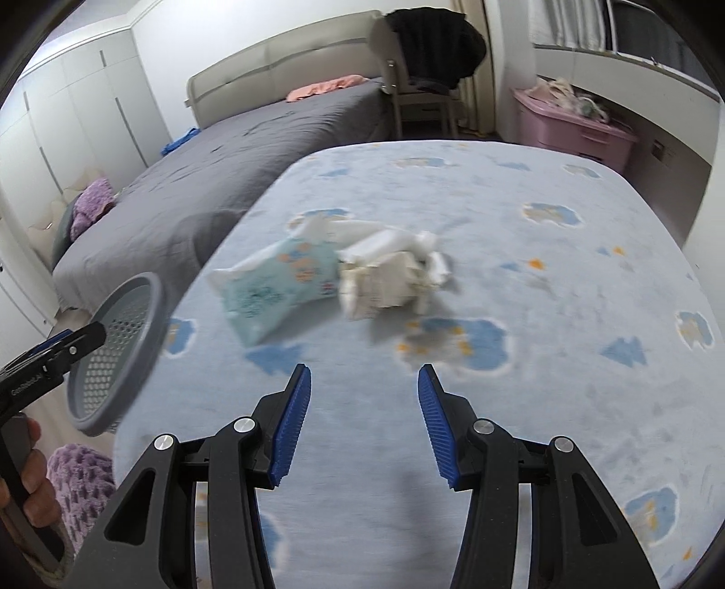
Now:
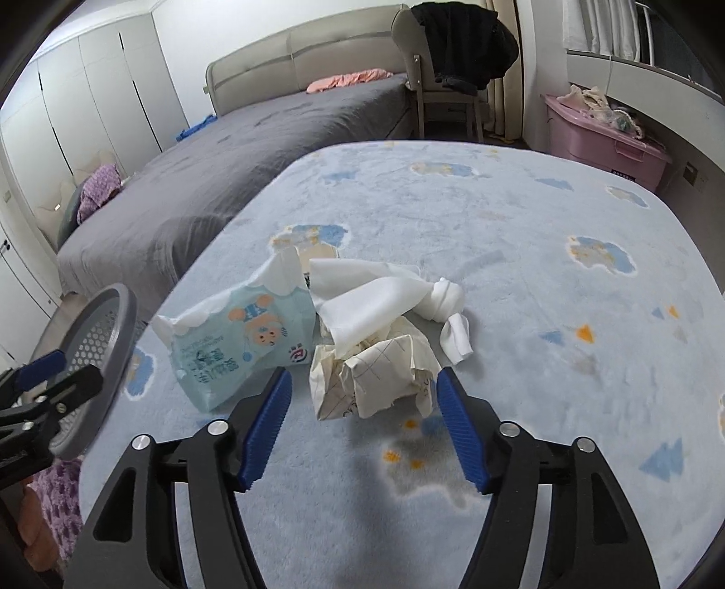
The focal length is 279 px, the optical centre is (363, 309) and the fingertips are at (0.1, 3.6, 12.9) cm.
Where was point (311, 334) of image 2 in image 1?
[335, 273]
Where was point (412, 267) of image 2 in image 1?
[402, 228]
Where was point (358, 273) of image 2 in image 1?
[365, 229]
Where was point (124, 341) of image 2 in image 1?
[158, 318]
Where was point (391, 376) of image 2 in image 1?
[398, 275]
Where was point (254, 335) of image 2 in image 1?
[297, 274]
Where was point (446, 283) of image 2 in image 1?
[428, 233]
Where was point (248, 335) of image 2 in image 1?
[292, 273]
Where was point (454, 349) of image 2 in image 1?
[436, 274]
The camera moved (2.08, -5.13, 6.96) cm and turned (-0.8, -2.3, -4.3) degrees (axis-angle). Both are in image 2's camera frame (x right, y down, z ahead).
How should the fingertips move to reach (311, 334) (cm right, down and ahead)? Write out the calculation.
In image 1: (335, 273)
Lens distortion: small
Corrected for the turn = (335, 273) rotated by (0.8, 2.3, 4.3) degrees = (349, 268)
Shift in y = 268 − 334 = -66 px
Pixels from centre = 268 − 309 = -41 px
Depth = (focal length × move down − pixels from centre × move ahead) / shift = (279 × (-5.13) − (-41) × 6.96) / (-66) = (-1431.27 − (-285.36)) / (-66) = -1145.91 / (-66) = 17.4 cm
Right of the camera = (x − centre x) × depth / focal length = (311 − 363) × 17.4 / 279 = -3.2 cm
Down from the camera = (y − centre y) × depth / focal length = (334 − 309) × 17.4 / 279 = 1.6 cm
Offset = (right, down, depth) − fingertips = (-3.2, 1.6, 17.4) − (0.1, 3.6, 12.9) = (-3.3, -2.0, 4.5) cm
Between the fingers? no
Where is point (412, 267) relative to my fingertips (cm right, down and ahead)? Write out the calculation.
In image 1: (402, 228)
Lens distortion: small
Corrected for the turn = (402, 228) rotated by (0.8, 2.3, 4.3) degrees = (420, 227)
Shift in y = 227 − 267 = -40 px
Pixels from centre = 227 − 309 = -82 px
Depth = (focal length × move down − pixels from centre × move ahead) / shift = (279 × (-5.13) − (-82) × 6.96) / (-40) = (-1431.27 − (-570.72)) / (-40) = -860.55 / (-40) = 21.5 cm
Right of the camera = (x − centre x) × depth / focal length = (412 − 363) × 21.5 / 279 = 3.8 cm
Down from the camera = (y − centre y) × depth / focal length = (267 − 309) × 21.5 / 279 = -3.2 cm
Offset = (right, down, depth) − fingertips = (3.8, -3.2, 21.5) − (0.1, 3.6, 12.9) = (3.7, -6.8, 8.6) cm
Between the fingers? no
